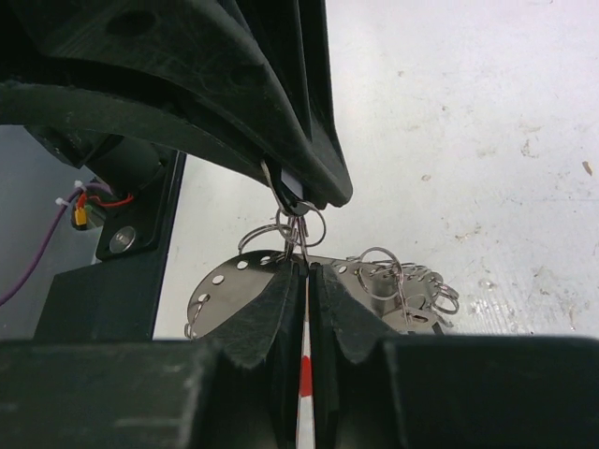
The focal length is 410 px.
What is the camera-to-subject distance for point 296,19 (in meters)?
0.118

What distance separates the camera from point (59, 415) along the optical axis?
3.1 centimetres

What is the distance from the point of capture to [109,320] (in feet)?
1.174

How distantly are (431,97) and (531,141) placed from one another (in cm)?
9.9

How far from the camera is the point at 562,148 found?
0.941ft

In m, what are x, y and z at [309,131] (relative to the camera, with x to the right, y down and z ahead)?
(0.003, -0.030, 0.132)

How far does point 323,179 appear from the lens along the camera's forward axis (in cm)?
13.9

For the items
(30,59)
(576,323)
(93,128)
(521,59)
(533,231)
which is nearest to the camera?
(30,59)

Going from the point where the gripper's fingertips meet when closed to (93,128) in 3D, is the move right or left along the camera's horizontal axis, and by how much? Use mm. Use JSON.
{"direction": "left", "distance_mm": 52}

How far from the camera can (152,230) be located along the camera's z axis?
395mm

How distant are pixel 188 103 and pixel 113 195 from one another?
373 mm

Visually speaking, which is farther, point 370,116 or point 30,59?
point 370,116

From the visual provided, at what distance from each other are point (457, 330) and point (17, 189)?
57.4 centimetres

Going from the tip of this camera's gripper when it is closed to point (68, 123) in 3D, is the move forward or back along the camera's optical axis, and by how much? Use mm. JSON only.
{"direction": "back", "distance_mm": 56}

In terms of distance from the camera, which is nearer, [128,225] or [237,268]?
[237,268]

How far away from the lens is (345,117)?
391 millimetres

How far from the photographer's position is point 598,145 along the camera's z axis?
277 millimetres

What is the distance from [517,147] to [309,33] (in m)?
0.231

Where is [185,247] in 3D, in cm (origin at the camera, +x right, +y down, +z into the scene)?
(-10.4, 2.1, 37.6)

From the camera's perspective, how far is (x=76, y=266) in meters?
0.418

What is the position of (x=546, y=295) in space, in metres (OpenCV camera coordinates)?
(0.149, 0.043, 0.239)

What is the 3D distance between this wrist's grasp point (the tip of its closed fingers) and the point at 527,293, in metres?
0.168

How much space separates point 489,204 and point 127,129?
25.4 cm

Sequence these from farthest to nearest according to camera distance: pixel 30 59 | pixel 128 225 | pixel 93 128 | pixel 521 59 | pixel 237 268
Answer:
pixel 128 225 → pixel 521 59 → pixel 237 268 → pixel 93 128 → pixel 30 59

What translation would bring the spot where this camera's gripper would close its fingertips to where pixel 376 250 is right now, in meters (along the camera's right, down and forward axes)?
(0.055, 0.001, 0.150)

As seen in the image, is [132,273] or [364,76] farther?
[364,76]

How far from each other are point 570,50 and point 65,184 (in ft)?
1.832
